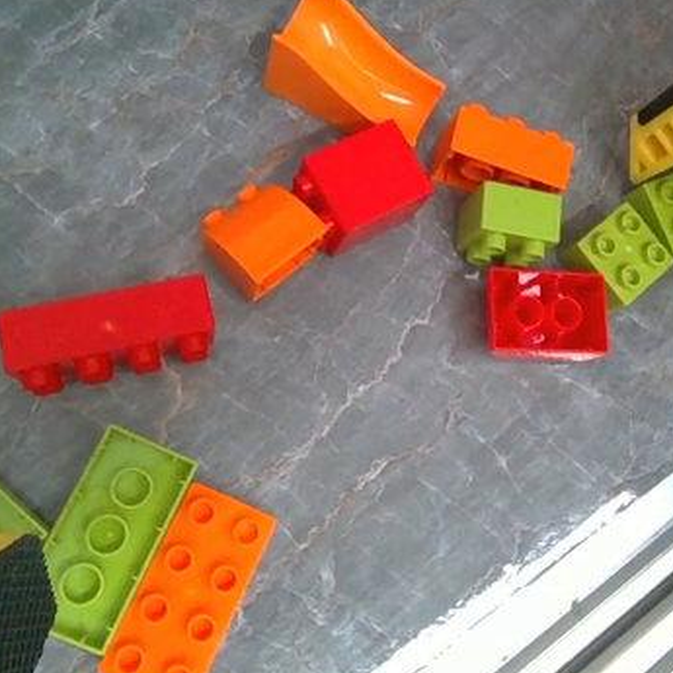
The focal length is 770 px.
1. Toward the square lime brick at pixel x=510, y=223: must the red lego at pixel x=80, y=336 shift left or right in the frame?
right
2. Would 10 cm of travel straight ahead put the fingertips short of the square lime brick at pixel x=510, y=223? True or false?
True
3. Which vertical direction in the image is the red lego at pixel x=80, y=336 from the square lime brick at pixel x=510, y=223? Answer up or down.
down
